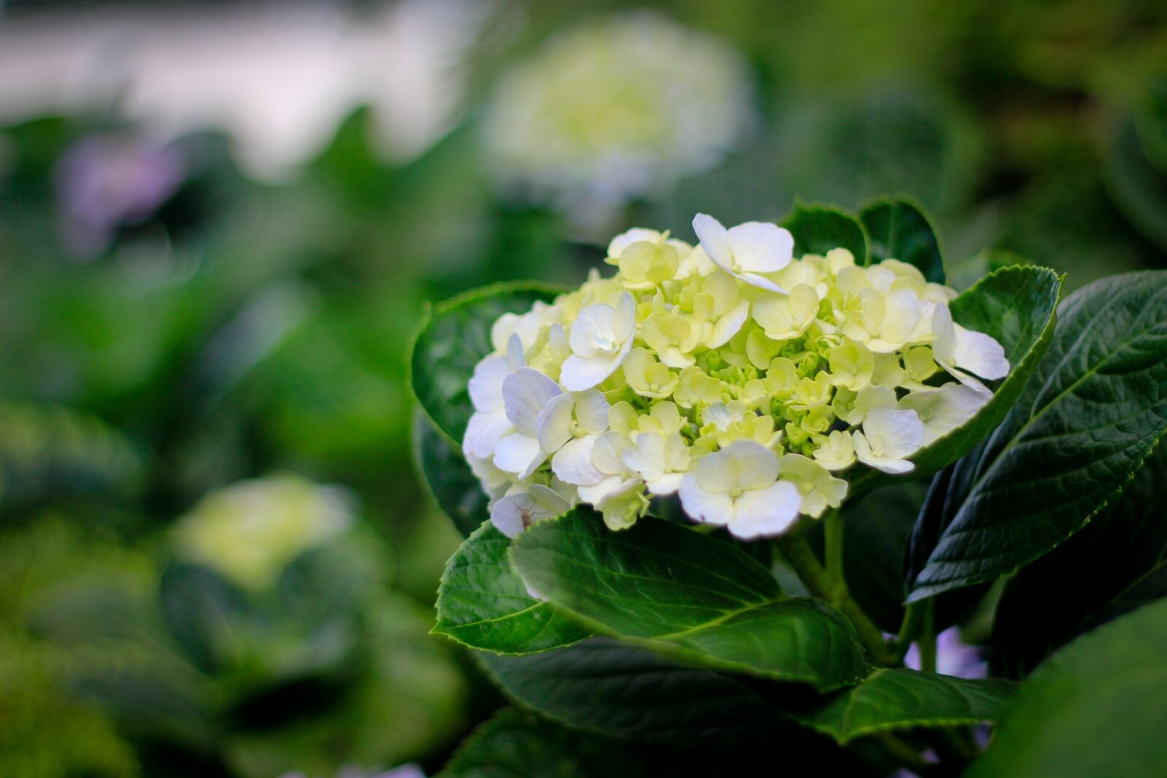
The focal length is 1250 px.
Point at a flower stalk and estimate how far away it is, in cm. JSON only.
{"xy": [834, 590], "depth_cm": 28.5}
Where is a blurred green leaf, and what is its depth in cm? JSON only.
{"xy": [634, 694], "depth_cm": 31.5}
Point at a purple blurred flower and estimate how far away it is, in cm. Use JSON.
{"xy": [112, 188], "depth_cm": 93.3}
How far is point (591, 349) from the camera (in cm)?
26.0
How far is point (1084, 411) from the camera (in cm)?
27.3
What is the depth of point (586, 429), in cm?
25.6
